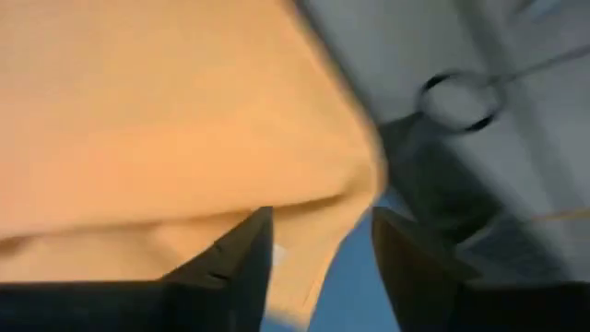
Query: Still short of the cloth @ (182, 121) after the jaws advance 0.09 m straight ahead?
Result: yep
Query: In image terms, is the cloth @ (182, 121) left of the end effector?
Result: yep
